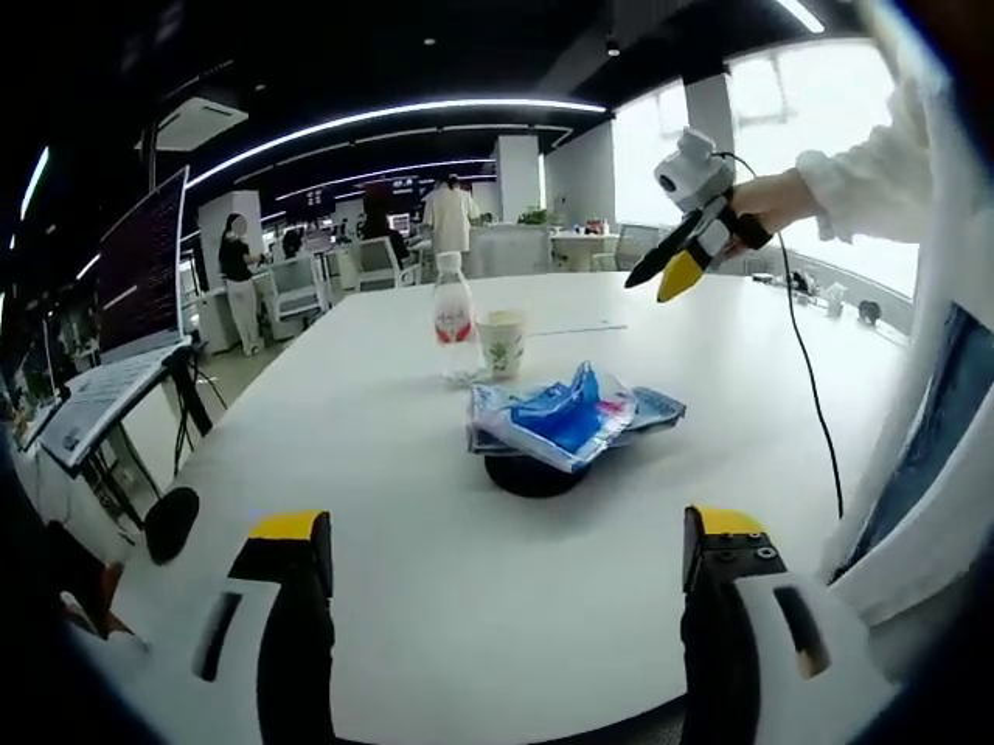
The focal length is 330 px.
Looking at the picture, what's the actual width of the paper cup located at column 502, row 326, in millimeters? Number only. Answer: 54
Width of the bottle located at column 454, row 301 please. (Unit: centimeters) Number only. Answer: 5
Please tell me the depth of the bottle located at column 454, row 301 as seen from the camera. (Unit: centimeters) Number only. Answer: 40
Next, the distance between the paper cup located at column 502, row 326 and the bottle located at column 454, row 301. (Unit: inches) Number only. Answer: 3
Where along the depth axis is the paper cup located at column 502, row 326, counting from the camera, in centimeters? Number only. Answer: 42
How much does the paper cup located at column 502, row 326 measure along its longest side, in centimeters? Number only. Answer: 10
